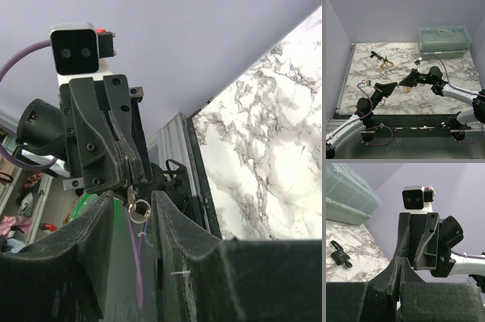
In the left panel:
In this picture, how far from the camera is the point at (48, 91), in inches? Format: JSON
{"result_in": 25}

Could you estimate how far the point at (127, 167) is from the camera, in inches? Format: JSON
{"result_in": 6}

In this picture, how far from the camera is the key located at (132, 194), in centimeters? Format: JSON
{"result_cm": 16}

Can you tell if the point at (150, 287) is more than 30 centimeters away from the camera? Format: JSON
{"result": true}

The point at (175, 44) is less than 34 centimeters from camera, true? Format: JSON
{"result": false}

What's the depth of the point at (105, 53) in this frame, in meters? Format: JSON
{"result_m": 0.25}

